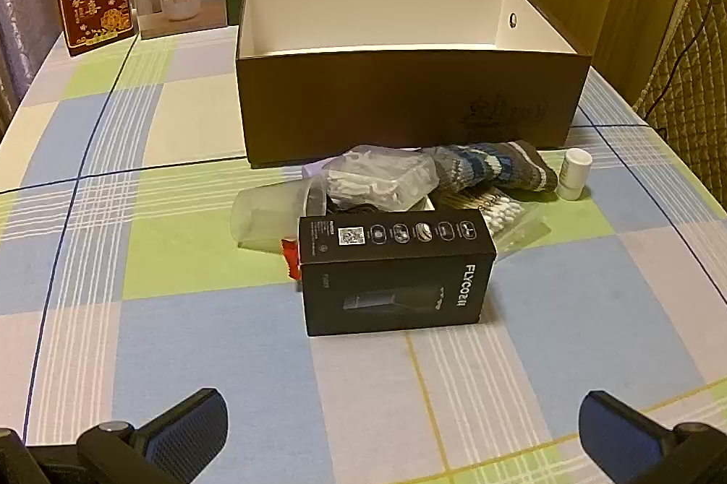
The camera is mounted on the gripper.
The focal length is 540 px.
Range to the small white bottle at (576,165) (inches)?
19.2 inches
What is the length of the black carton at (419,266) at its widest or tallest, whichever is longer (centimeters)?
12.5 centimeters
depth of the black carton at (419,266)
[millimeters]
348 millimeters
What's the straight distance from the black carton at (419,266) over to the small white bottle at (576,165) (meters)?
0.229 meters
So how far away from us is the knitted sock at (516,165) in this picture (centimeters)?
47.7 centimeters
